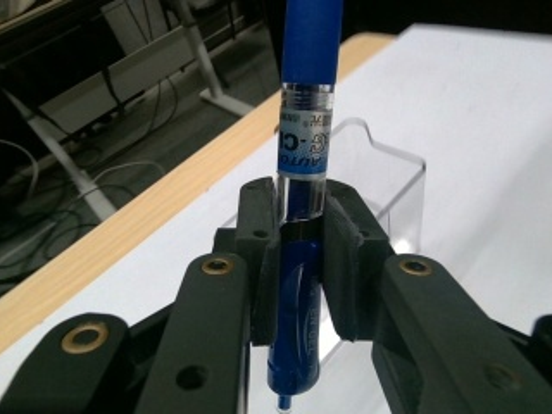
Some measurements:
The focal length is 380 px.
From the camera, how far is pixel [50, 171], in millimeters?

1725 millimeters

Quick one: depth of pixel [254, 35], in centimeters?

227.1 centimeters

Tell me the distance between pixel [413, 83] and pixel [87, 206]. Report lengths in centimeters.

138.8 centimeters

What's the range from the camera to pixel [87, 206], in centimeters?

147.7 centimeters

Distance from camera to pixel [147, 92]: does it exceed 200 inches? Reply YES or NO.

NO

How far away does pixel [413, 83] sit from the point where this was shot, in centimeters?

44.6 centimeters

